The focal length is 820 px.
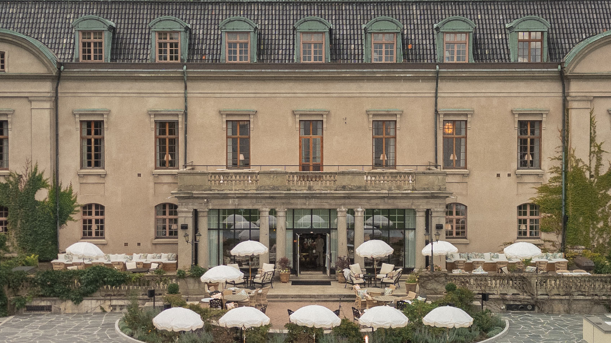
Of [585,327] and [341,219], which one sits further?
[341,219]

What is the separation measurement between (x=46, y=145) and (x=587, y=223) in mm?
22938

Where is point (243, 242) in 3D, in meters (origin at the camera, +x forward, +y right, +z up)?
(31.67, -2.37, -2.72)

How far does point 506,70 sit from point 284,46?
31.3ft

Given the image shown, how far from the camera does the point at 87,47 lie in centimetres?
3502

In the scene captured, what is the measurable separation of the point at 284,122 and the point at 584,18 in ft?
45.7

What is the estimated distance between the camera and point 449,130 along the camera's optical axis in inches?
1388

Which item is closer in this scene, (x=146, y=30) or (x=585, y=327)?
(x=585, y=327)

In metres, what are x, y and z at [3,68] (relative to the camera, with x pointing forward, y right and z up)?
(34.21, -12.61, 4.31)

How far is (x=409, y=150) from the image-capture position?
116ft

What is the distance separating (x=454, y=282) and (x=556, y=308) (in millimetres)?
3898

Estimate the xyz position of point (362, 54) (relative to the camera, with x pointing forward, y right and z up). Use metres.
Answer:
(35.33, 2.46, 5.08)

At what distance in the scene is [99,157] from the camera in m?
35.0

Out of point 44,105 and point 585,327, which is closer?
point 585,327

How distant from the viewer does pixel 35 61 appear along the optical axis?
1342 inches

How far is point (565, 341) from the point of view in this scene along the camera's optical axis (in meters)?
26.9

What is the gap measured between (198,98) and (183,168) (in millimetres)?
3050

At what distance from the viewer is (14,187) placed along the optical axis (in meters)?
34.0

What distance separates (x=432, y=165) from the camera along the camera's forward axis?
115 ft

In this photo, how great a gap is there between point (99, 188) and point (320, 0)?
1266 centimetres

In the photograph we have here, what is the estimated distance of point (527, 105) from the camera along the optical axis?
34.9 m
